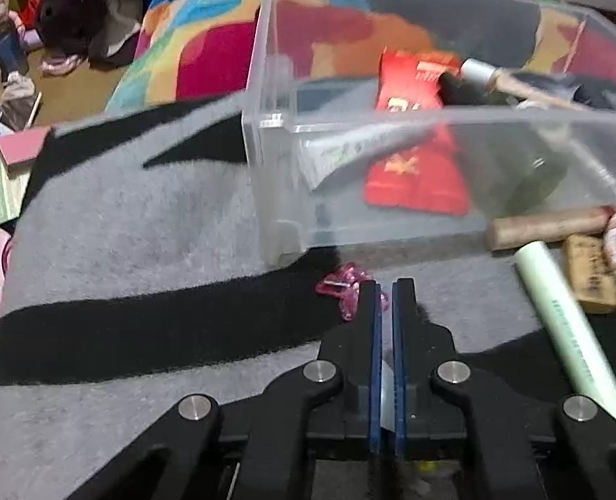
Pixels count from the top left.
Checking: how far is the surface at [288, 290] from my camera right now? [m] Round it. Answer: Approx. 0.17 meters.
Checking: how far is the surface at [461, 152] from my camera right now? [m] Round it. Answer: Approx. 0.14 meters.
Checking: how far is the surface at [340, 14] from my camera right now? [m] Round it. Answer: Approx. 0.23 meters.
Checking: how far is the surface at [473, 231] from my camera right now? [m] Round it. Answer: Approx. 0.19 meters.
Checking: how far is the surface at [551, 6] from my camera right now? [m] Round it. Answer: Approx. 0.22 meters.
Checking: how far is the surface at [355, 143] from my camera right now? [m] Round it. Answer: Approx. 0.13 meters.
